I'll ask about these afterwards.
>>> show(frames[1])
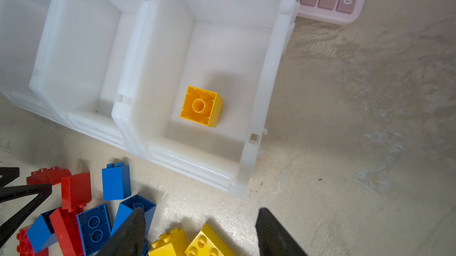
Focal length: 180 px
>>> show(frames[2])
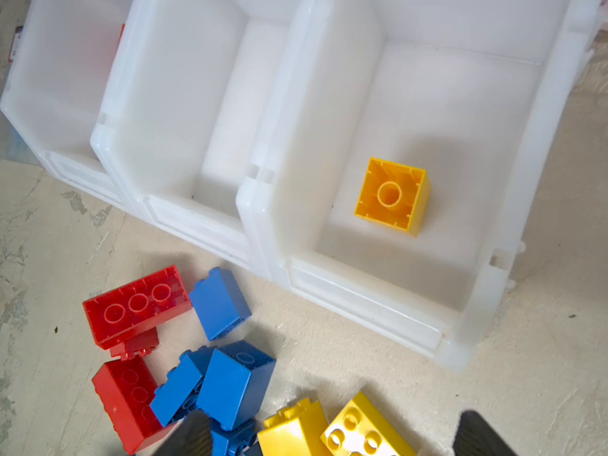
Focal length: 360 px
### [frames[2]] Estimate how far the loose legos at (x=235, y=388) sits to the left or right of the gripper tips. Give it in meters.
0.061 left

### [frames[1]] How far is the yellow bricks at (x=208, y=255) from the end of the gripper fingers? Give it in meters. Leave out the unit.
0.126

